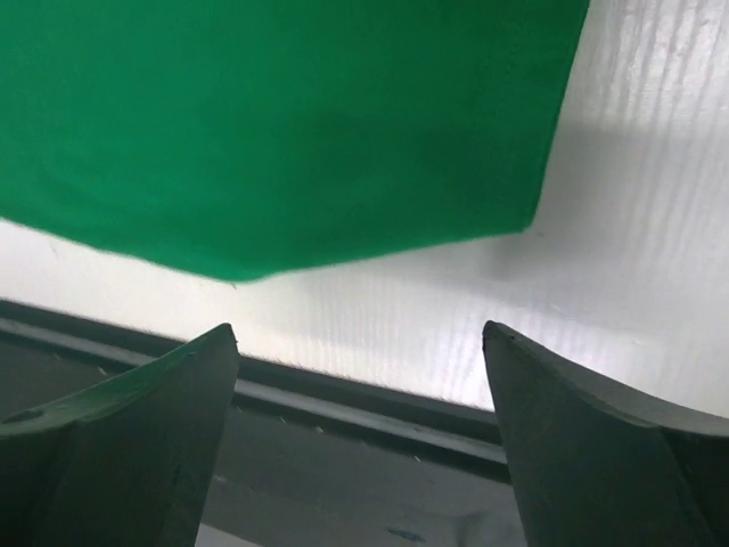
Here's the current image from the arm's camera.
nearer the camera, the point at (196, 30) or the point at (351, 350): The point at (196, 30).
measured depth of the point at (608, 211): 13.5 cm.
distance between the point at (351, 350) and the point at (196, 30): 13.7 cm.
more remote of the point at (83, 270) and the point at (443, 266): The point at (83, 270).
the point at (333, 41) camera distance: 13.9 cm.
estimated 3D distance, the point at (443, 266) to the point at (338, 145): 5.7 cm.
